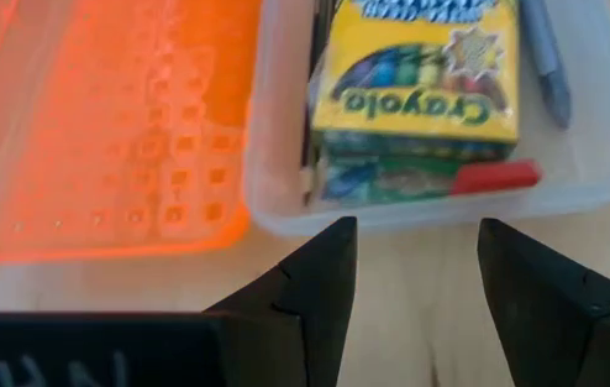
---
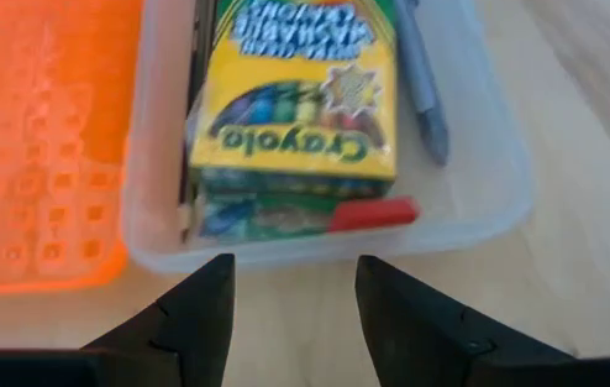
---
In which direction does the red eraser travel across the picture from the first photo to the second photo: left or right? left
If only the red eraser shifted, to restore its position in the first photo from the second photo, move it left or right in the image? right
